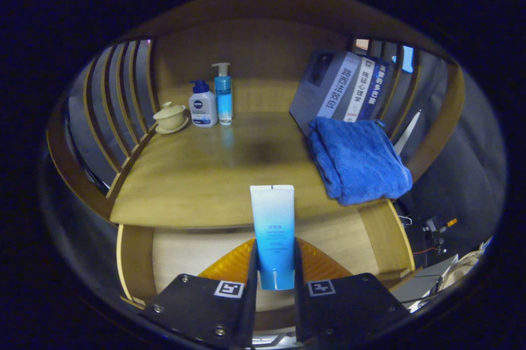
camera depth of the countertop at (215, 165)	26.0cm
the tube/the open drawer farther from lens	The open drawer
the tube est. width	3.3cm
